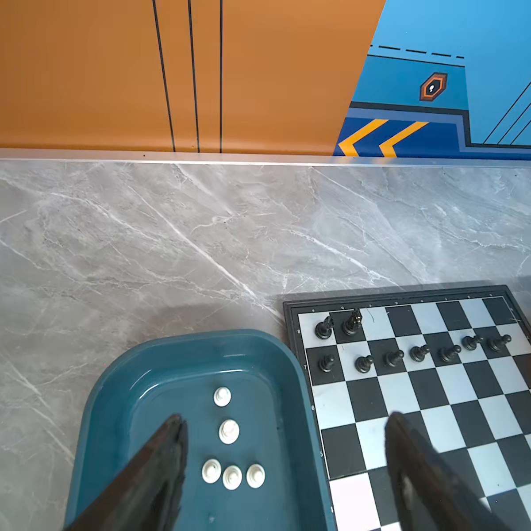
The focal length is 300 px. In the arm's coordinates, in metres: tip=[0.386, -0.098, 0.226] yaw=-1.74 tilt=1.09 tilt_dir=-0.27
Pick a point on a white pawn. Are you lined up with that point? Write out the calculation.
White pawn: pixel (254, 472)
Spot straight below the gripper: (239, 466)
Offset right in the image: about 0.013 m
Offset up in the image: about -0.005 m
Image right, in the arm's axes = (cos(yaw), sin(yaw)) = (cos(-1.74), sin(-1.74)) = (-0.168, -0.986)
Image up, in the arm's axes = (-sin(yaw), cos(yaw)) = (0.986, -0.168)
Move = offset right * image right + offset up * image up = 0.013 * (-0.168, -0.986) + (-0.005) * (0.986, -0.168) = (-0.007, -0.012) m
New position = tip + move = (0.386, -0.098) + (-0.007, -0.012) = (0.379, -0.110) m
Length of the move = sqrt((-0.007)^2 + (-0.012)^2) = 0.014 m
Lined up (within 0.02 m)? 0.014 < 0.02, so yes
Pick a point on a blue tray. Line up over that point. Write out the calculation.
Blue tray: pixel (166, 377)
Spot straight below the gripper: (239, 466)
Offset right in the image: about -0.074 m
Offset up in the image: about 0.066 m
Image right, in the arm's axes = (cos(yaw), sin(yaw)) = (cos(-1.74), sin(-1.74)) = (-0.168, -0.986)
Image up, in the arm's axes = (-sin(yaw), cos(yaw)) = (0.986, -0.168)
Move = offset right * image right + offset up * image up = -0.074 * (-0.168, -0.986) + 0.066 * (0.986, -0.168) = (0.078, 0.062) m
New position = tip + move = (0.386, -0.098) + (0.078, 0.062) = (0.464, -0.036) m
Length of the move = sqrt(0.078^2 + 0.062^2) = 0.100 m
Already lined up (within 0.02 m)? 0.100 >= 0.02, so no
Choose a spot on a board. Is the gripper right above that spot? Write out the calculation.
Board: pixel (490, 406)
Spot straight below the gripper: (239, 466)
Offset right in the image: about 0.259 m
Offset up in the image: about 0.047 m
Image right, in the arm's axes = (cos(yaw), sin(yaw)) = (cos(-1.74), sin(-1.74)) = (-0.168, -0.986)
Image up, in the arm's axes = (-sin(yaw), cos(yaw)) = (0.986, -0.168)
Move = offset right * image right + offset up * image up = 0.259 * (-0.168, -0.986) + 0.047 * (0.986, -0.168) = (0.003, -0.263) m
New position = tip + move = (0.386, -0.098) + (0.003, -0.263) = (0.389, -0.361) m
Length of the move = sqrt(0.003^2 + (-0.263)^2) = 0.263 m
Lined up (within 0.02 m)? 0.263 >= 0.02, so no
